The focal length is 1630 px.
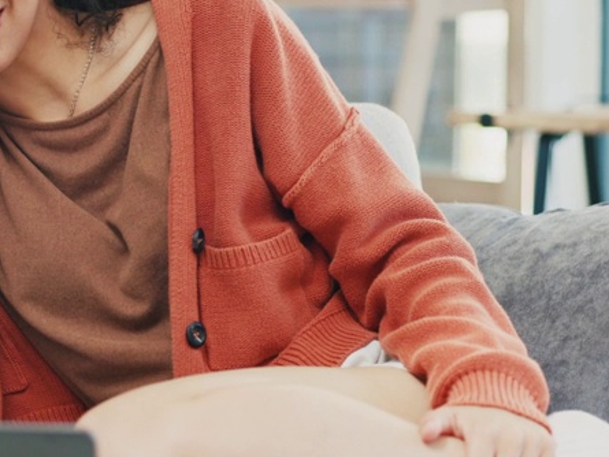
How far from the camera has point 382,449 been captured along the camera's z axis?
128cm

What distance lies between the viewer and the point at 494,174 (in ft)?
12.8

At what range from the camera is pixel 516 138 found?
338 centimetres

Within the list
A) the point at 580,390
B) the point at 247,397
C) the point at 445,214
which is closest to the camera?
the point at 247,397

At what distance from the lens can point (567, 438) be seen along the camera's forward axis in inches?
52.8

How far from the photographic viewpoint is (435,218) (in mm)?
1586

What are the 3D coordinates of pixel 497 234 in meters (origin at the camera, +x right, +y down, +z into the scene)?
(0.21, 0.01, 1.78)

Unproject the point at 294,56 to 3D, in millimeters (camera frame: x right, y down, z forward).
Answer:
(-10, -176, 1668)

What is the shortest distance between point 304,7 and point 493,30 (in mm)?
438

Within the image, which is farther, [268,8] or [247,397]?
[268,8]

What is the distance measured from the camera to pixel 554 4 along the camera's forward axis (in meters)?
3.69

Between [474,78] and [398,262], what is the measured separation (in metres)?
2.31

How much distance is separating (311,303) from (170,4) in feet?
1.12

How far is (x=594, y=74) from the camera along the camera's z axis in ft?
12.3

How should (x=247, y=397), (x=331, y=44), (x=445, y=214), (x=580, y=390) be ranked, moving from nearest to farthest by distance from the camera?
(x=247, y=397), (x=580, y=390), (x=445, y=214), (x=331, y=44)

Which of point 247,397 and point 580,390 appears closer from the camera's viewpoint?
point 247,397

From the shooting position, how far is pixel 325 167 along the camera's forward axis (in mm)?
1605

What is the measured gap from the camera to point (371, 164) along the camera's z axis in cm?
162

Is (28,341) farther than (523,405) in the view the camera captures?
Yes

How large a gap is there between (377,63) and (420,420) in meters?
2.87

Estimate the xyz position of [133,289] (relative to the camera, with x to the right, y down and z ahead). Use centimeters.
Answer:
(-17, 6, 164)

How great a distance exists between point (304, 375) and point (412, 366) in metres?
0.10

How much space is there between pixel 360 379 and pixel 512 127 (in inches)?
72.4
